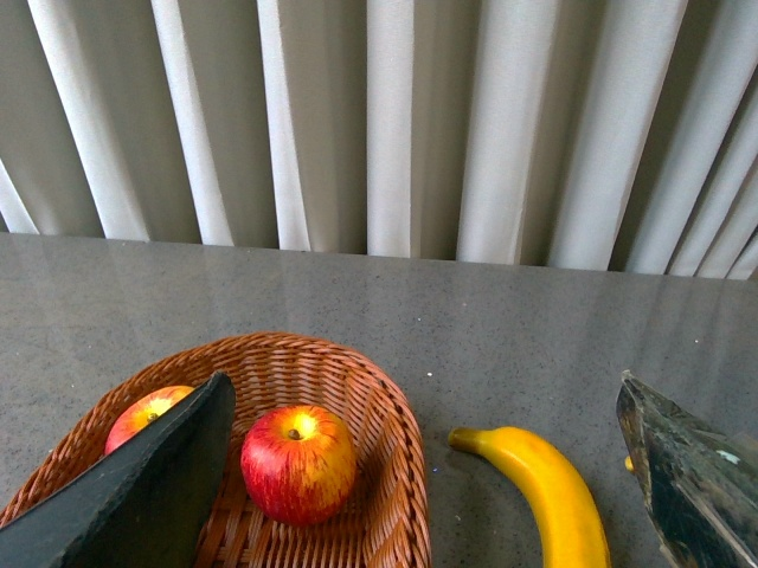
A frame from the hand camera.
Which half of the frame is the better place to drop a tool that must not touch the banana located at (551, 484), right or left?
left

To hide the banana, which half of the photo should you cover, the right or left?
right

